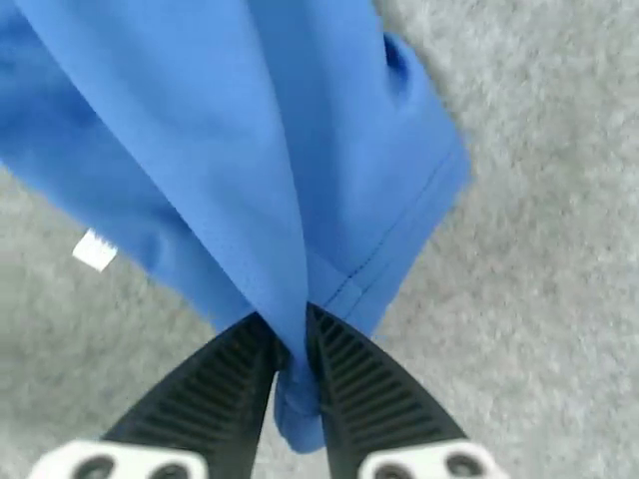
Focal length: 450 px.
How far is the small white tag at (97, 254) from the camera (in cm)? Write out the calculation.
True span ~ 1.5 cm
Edge pixels: (80, 241), (108, 263)
Span in pixels = sqrt((108 - 80)**2 + (263 - 241)**2) = 36 px
Distance = focal length * true span / span in pixels = 450 * 1.5 / 36 = 18.8 cm
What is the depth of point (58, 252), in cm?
20.2
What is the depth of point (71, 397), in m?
0.23
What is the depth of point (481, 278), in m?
0.25
